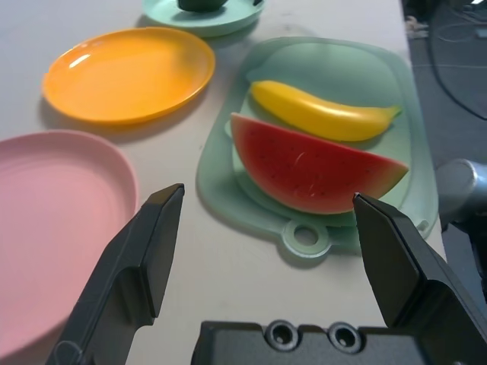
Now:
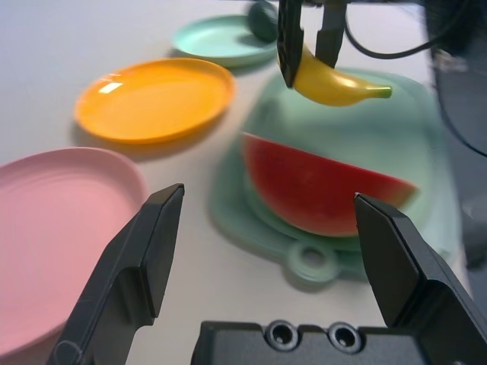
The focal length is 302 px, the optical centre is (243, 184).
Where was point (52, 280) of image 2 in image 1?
[43, 272]
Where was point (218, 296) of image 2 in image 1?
[216, 277]
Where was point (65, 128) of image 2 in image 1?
[34, 108]
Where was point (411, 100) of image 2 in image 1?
[390, 73]
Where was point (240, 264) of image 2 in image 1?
[235, 245]
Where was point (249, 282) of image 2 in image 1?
[245, 262]
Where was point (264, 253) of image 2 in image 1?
[258, 233]
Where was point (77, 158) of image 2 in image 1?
[54, 143]
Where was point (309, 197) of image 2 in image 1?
[301, 178]
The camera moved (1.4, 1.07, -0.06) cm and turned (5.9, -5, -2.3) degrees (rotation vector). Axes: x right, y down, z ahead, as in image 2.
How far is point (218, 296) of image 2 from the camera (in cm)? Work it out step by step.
In image 1: (216, 277)
Lens distortion: small
With the camera's turn undone = (216, 277) rotated by (-5.9, 5, 2.3) degrees = (237, 311)
Parallax in x = 237 − 218 = 19 px
Pixels from centre = 237 − 243 = -6 px
Depth = (focal length × move right − pixels from centre × move ahead) / parallax = (302 × 1.4 − (-6) × (-0.06)) / 19 = (422.8 − 0.36) / 19 = 422.44 / 19 = 22.2 cm
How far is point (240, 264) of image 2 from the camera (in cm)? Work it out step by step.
In image 1: (235, 245)
Lens distortion: small
With the camera's turn undone = (235, 245) rotated by (-5.9, 5, 2.3) degrees = (258, 278)
Parallax in x = 258 − 240 = 18 px
Pixels from centre = 258 − 243 = 15 px
Depth = (focal length × move right − pixels from centre × move ahead) / parallax = (302 × 1.4 − 15 × (-0.06)) / 18 = (422.8 − (-0.9)) / 18 = 423.7 / 18 = 23.5 cm
